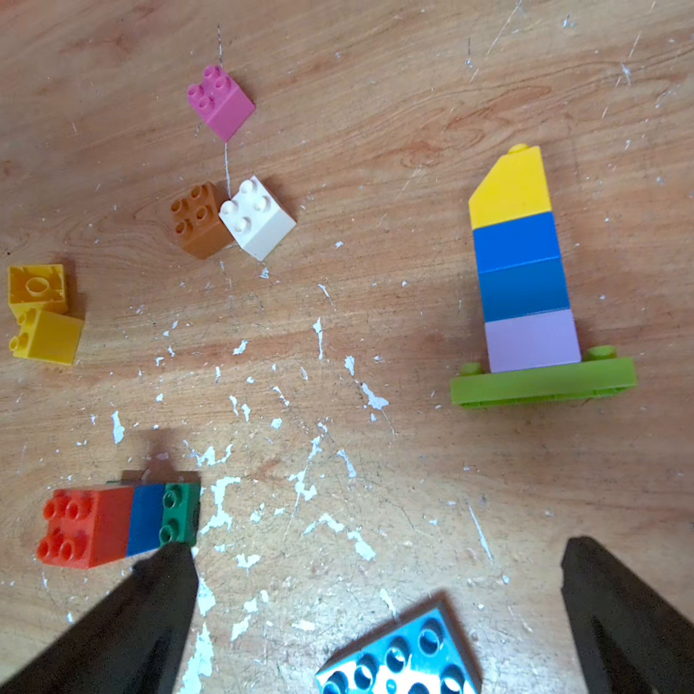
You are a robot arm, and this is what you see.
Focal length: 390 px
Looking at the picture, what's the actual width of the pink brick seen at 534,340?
Roughly 19 mm
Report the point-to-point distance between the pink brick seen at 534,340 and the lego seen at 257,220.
Roughly 163 mm
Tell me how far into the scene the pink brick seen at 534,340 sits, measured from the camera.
Roughly 149 mm
